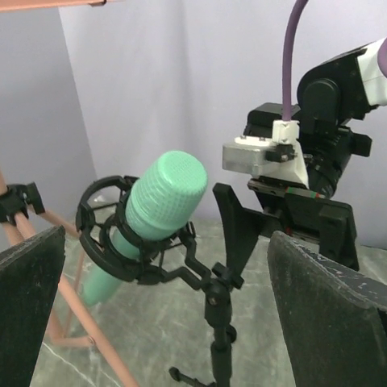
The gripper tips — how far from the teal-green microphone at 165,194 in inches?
~2.8 inches
